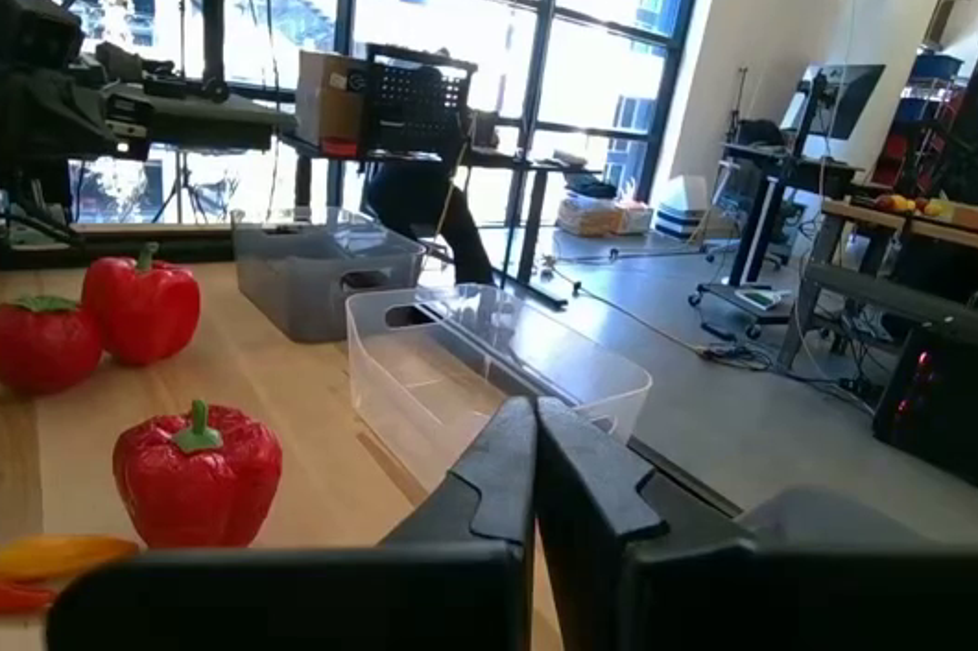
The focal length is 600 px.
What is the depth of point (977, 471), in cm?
233.2
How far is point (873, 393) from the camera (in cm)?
288.9
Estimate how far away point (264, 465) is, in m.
0.28
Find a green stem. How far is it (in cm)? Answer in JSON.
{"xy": [198, 437], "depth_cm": 27.3}
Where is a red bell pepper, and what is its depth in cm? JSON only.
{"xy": [41, 338], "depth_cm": 38.1}
